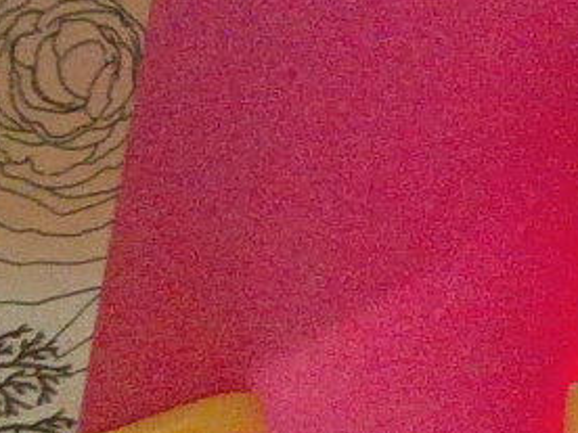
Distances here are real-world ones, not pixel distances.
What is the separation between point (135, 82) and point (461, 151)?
0.143 ft

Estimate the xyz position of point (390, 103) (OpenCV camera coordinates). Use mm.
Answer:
(12, -13, 93)

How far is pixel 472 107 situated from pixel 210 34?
0.037m

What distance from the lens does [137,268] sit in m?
0.083

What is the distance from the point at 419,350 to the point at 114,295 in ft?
0.144

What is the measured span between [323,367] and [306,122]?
0.031 m

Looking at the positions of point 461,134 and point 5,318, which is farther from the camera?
point 461,134

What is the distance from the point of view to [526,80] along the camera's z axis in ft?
0.339

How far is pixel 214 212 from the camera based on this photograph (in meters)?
0.086

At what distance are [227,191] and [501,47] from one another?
40 millimetres

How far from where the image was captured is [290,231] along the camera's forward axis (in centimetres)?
9.1

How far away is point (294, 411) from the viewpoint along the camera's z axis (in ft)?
0.330

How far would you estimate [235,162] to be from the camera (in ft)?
0.279

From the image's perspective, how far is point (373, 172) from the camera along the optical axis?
0.311 ft

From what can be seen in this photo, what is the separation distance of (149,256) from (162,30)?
2.2 centimetres

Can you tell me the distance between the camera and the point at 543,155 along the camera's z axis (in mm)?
109

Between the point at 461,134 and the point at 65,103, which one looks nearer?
the point at 65,103

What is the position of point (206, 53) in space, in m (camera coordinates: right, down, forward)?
(-0.008, -0.016, 0.079)

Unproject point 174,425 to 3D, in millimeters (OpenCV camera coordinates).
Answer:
(-11, 21, 86)

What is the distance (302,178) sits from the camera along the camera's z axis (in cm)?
9.0
